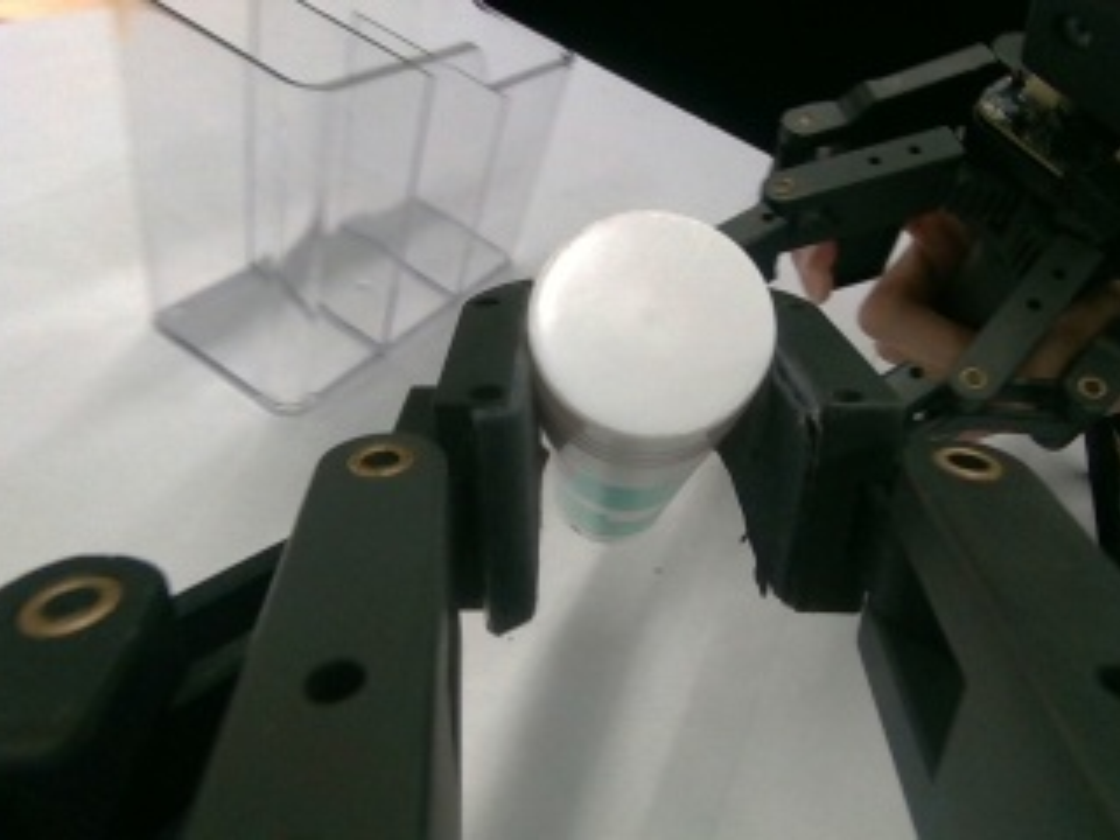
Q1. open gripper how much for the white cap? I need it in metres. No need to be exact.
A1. 0.03 m

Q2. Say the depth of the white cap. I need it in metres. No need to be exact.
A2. 0.09 m

